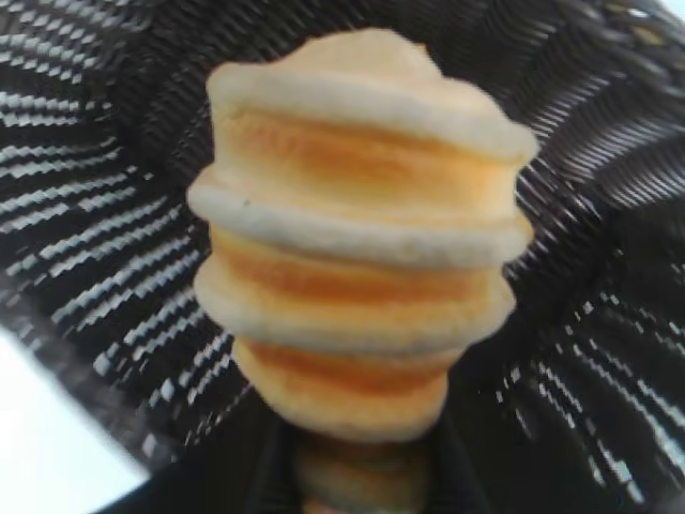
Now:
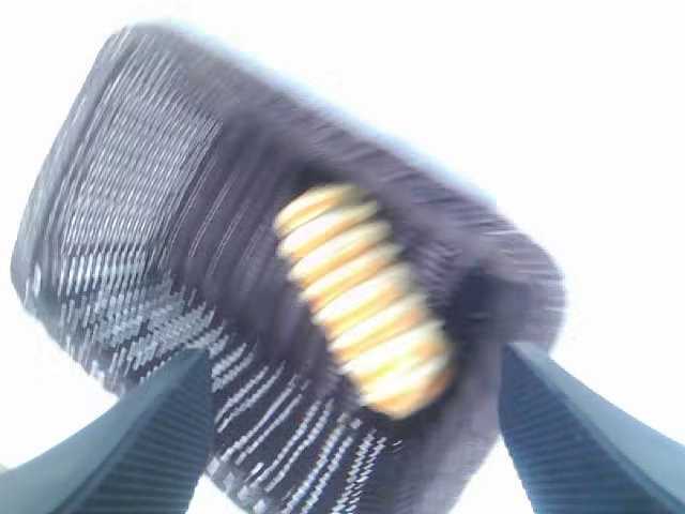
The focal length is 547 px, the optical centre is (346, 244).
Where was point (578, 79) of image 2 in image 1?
out of view
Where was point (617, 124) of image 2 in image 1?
out of view
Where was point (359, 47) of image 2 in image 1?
out of view
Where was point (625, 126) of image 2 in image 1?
out of view
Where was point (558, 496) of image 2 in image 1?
on the gripper
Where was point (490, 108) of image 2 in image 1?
out of view
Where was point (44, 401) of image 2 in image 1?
out of view
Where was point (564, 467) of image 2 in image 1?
on the gripper
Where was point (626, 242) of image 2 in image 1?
out of view
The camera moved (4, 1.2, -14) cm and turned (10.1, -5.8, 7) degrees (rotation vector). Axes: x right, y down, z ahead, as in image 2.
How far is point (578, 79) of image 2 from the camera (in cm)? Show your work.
In image 1: out of view, so can't triangulate
Depth by eye: about 32.8 cm
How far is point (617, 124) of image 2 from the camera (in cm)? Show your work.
In image 1: out of view, so can't triangulate
Depth by eye: about 32.1 cm
